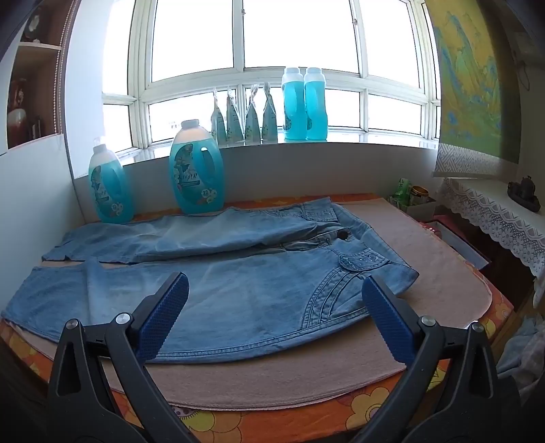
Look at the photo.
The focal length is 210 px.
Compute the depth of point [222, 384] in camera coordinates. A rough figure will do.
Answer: 176 millimetres
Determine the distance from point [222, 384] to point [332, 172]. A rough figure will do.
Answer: 688 millimetres
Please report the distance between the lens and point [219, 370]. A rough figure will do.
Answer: 194 millimetres
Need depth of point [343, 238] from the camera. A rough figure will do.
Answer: 438 millimetres
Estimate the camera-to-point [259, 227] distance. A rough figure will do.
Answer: 503 millimetres
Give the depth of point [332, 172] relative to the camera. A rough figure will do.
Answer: 709 millimetres
